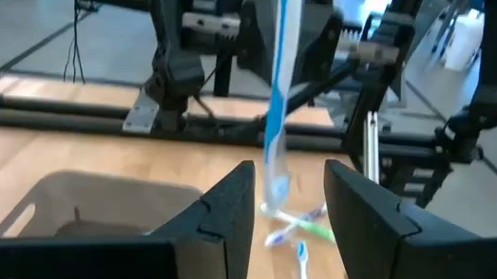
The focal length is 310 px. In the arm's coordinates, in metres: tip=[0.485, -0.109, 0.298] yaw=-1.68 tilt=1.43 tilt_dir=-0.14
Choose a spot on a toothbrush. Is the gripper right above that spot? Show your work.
Toothbrush: pixel (301, 250)
Spot straight below the gripper: below the image
Error right in the image: about 0.093 m
Error up in the image: about 0.192 m
Image right, in the arm's axes = (cos(yaw), sin(yaw)) = (cos(-1.68), sin(-1.68)) = (-0.109, -0.994)
Image up, in the arm's axes = (-sin(yaw), cos(yaw)) = (0.994, -0.109)
Move = error right * image right + error up * image up = 0.093 * (-0.109, -0.994) + 0.192 * (0.994, -0.109) = (0.181, -0.113) m
Goal = tip + move = (0.485, -0.109) + (0.181, -0.113) = (0.666, -0.222) m
Distance to move = sqrt(0.181^2 + (-0.113)^2) = 0.213 m
Lined up (within 0.02 m)? 0.213 >= 0.02, so no
